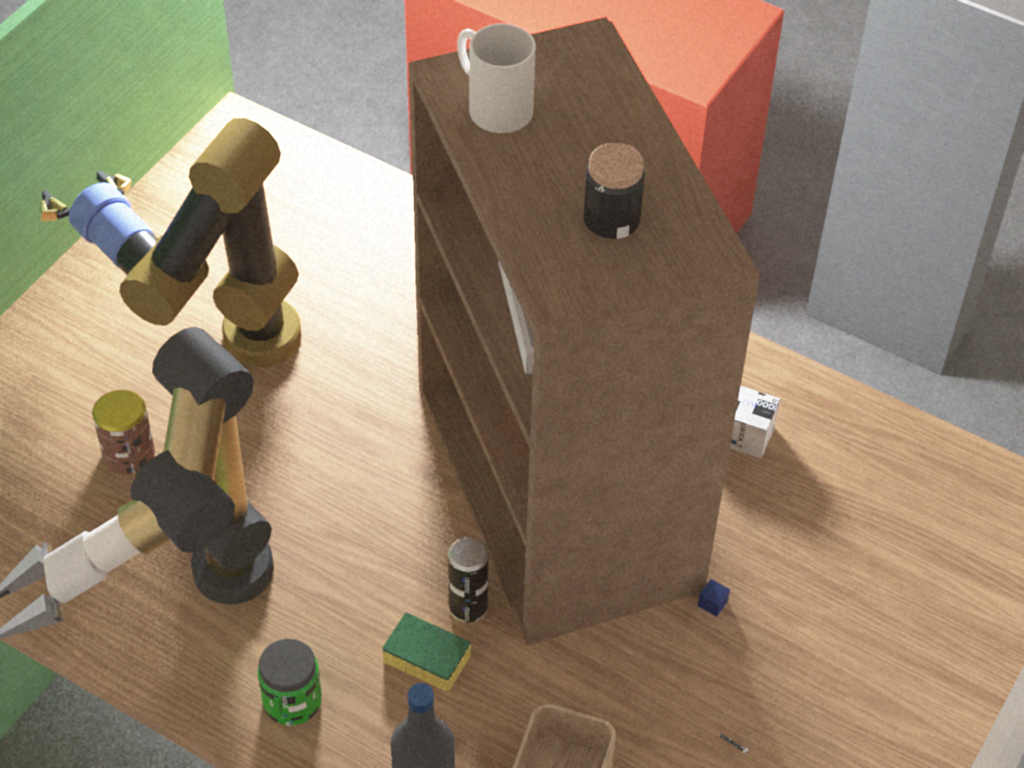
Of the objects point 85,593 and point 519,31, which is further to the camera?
point 85,593

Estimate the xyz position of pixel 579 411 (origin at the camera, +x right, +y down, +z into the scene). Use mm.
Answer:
(77, 31, 2271)

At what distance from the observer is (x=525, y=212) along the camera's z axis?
2254 mm

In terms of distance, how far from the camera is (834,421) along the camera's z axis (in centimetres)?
288.6

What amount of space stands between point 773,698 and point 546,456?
1.732ft

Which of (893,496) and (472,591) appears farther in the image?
(893,496)

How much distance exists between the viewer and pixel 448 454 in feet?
9.26

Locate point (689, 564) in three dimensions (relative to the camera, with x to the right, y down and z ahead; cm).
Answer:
(23.5, 23.9, 262.9)

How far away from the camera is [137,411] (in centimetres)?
273.7

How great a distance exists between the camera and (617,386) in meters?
2.26

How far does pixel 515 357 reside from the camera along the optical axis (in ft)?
7.84

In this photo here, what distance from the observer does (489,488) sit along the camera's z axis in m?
2.78

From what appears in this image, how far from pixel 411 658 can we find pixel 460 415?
0.42 meters

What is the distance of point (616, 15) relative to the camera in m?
3.92

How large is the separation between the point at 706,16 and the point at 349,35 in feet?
3.73

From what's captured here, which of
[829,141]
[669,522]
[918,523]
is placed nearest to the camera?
[669,522]

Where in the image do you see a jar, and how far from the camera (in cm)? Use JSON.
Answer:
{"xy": [614, 191], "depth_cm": 216.7}

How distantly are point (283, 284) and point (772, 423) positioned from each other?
0.73m
